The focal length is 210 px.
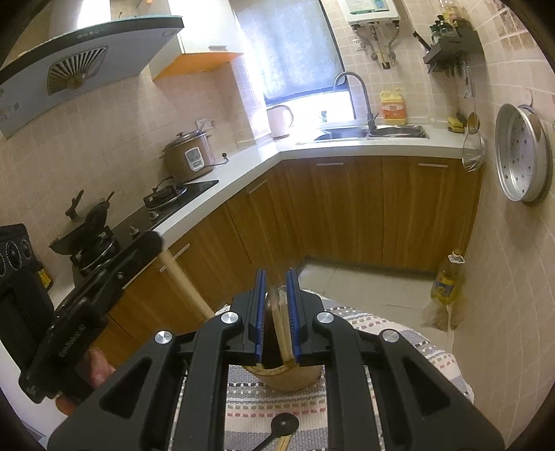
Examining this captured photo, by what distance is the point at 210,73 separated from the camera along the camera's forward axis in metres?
1.237

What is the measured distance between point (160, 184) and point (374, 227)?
1.173 m

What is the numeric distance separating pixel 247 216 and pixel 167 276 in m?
0.436

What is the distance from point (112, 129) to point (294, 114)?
49.69 inches

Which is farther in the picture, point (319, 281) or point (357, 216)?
point (319, 281)

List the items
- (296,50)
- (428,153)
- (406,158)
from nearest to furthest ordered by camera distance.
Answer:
(428,153) < (406,158) < (296,50)

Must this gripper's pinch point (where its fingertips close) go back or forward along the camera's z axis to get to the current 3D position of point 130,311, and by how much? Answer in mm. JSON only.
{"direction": "forward", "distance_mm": 368}

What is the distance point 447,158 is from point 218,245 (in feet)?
3.325

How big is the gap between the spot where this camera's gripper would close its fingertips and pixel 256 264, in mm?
896

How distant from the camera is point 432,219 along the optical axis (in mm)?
838

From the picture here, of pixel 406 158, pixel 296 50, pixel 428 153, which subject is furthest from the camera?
pixel 296 50

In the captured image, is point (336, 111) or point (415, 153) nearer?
point (415, 153)

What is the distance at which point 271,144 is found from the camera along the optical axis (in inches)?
51.76

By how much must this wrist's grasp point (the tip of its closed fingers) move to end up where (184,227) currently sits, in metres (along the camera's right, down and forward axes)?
(-0.301, -0.030, 0.524)

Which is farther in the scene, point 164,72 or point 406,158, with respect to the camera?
point 164,72

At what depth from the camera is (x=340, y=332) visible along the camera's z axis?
0.072m

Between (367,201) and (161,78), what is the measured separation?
140.6 cm

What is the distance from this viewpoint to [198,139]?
1010mm

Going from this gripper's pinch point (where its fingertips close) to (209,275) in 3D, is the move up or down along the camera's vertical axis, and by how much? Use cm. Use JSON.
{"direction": "down", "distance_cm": 15.2}

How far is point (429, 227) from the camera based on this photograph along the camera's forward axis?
86.7 cm

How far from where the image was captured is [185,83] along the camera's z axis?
110.1 centimetres

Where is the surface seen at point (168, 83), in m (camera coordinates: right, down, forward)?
(-0.683, -0.898, 0.999)

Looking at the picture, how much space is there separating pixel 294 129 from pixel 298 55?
581 mm

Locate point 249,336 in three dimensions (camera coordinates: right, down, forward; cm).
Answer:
(-1.0, 4.4, 7.6)

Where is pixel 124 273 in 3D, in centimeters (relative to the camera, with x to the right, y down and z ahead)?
(-9.3, 2.9, 10.5)

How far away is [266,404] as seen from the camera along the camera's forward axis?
0.235 m

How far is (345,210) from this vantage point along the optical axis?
1083 millimetres
